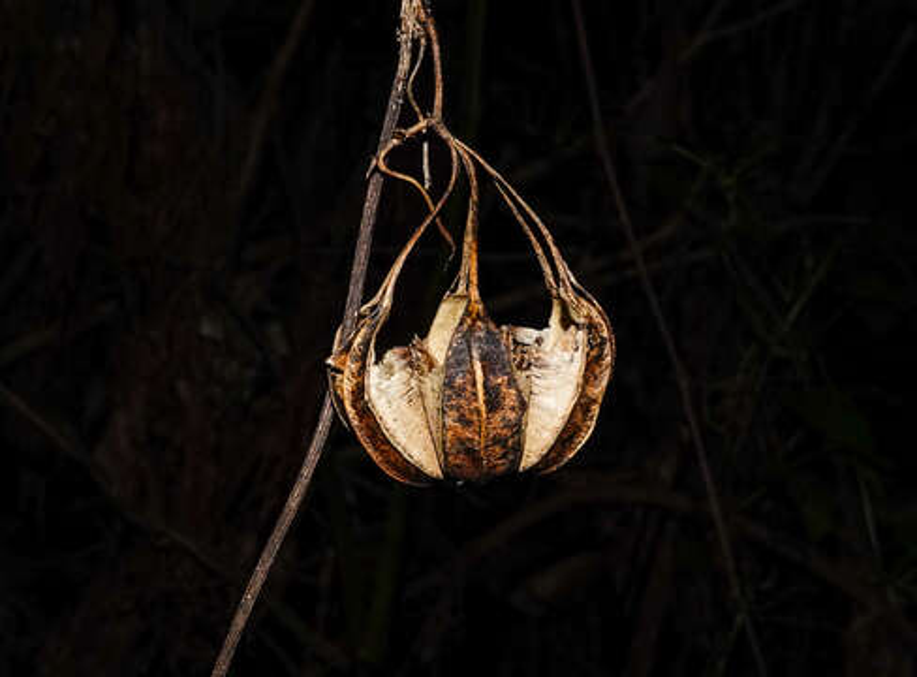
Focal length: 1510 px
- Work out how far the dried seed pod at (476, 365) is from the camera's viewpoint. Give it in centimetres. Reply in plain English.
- The dried seed pod at (476, 365) lies at roughly 20.5 cm from the camera.
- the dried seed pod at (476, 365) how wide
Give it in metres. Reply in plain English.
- From the image, the width of the dried seed pod at (476, 365) is estimated at 0.038 m.
